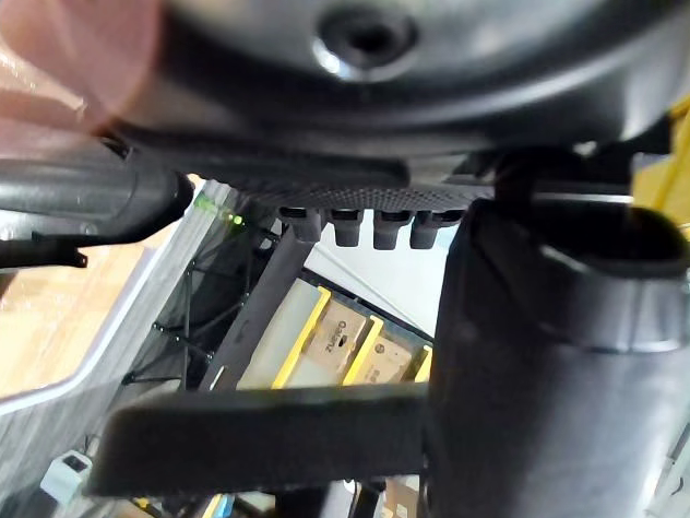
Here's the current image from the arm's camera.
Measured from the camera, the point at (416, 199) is 0.09m away.
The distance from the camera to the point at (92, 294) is 0.43m.
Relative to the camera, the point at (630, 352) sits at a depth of 0.04m.
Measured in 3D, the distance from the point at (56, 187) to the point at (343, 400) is 0.35m.
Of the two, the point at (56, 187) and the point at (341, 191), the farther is the point at (56, 187).
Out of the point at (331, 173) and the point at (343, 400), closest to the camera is the point at (331, 173).
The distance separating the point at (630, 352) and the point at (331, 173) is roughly 0.05m.
